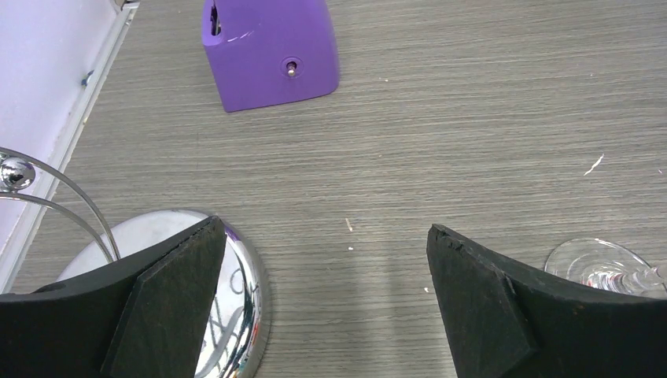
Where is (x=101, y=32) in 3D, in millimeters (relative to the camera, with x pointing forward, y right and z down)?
(448, -308, -209)

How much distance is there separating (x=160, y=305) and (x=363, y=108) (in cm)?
23.8

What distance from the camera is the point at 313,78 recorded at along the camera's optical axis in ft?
0.953

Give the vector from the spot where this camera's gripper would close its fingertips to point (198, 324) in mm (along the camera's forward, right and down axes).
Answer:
(-27, -46, 30)

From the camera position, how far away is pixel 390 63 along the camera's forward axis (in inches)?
12.62

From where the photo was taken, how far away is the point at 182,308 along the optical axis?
0.108 m

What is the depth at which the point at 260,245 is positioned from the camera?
240 millimetres

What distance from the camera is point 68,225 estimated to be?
26.3cm

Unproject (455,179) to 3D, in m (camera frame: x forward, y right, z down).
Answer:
(0.253, 0.091, -0.008)

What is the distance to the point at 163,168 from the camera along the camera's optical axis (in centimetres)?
28.2

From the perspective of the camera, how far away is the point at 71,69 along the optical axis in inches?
15.72

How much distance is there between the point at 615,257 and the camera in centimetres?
21.1

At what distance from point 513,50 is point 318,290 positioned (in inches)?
11.06

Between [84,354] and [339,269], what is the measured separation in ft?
0.560

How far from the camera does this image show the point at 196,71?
34.1 cm

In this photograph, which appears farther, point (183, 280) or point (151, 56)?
point (151, 56)

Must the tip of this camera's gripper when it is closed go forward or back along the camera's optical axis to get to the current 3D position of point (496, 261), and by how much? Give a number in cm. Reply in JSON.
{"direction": "back", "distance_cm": 5.0}

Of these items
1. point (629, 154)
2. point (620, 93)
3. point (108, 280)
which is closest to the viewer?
point (108, 280)

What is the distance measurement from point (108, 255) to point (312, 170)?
0.495 ft

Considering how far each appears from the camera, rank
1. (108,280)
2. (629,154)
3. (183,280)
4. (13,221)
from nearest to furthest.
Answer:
(108,280), (183,280), (629,154), (13,221)

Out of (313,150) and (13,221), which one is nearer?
(313,150)

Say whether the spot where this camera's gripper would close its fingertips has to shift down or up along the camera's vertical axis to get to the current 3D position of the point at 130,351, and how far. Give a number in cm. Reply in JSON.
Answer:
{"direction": "down", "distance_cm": 2.0}

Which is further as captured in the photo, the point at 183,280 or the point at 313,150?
the point at 313,150

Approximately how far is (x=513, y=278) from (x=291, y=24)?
236 mm

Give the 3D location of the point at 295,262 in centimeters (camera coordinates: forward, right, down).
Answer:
(23.1, -2.6, 4.9)

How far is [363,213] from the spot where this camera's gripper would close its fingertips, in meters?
0.099

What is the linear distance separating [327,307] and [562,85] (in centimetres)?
26.8
